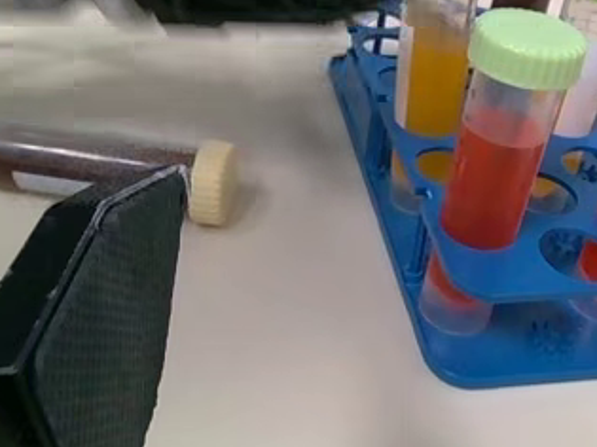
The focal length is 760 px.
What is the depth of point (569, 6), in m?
0.292
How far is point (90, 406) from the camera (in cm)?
7.0
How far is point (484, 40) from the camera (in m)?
0.210
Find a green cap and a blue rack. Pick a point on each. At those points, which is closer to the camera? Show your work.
Green cap: at (525, 50), depth ≈ 20.3 cm
Blue rack: at (539, 339), depth ≈ 26.4 cm
Comparison: 20.3 < 26.4
Answer: green cap
